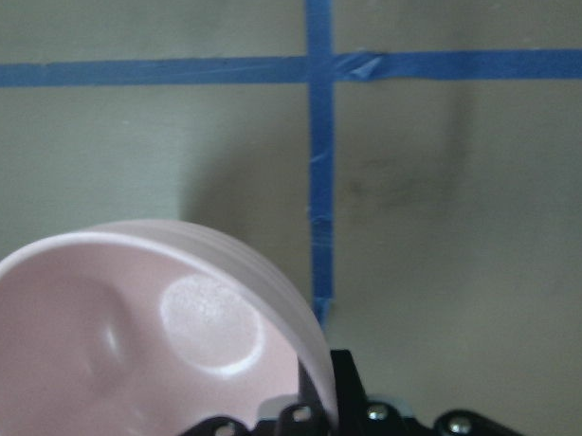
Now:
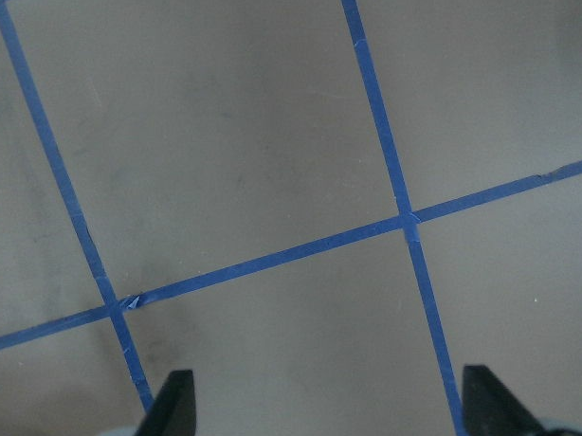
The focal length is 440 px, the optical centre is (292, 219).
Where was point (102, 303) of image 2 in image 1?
[303, 53]
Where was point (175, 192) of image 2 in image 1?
out of view
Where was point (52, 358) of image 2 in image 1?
[182, 133]
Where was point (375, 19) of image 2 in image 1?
out of view
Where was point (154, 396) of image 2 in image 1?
[335, 254]
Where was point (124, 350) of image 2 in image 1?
[314, 157]
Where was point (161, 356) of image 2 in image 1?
[376, 190]
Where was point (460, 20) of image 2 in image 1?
out of view
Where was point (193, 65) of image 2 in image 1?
out of view
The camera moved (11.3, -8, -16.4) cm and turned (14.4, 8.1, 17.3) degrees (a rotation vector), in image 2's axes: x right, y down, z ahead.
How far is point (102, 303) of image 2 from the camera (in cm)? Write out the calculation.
Match in image 1: (303, 53)
Lens distortion: small
With the camera's turn undone = (303, 53) rotated by (-14.4, -8.1, -17.3) degrees = (211, 181)
Parallax in y = 181 − 303 = -122 px
Pixels from centre = 181 − 219 = -38 px
Depth = (focal length × move down − pixels from centre × move ahead) ÷ parallax = (440 × (-8) − (-38) × (-16.4)) ÷ (-122) = (-3520 − 623.2) ÷ (-122) = -4143.2 ÷ (-122) = 34.0 cm
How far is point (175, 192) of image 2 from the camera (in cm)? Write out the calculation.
Match in image 1: out of view, so can't triangulate
Depth by eye ≈ 32.7 cm
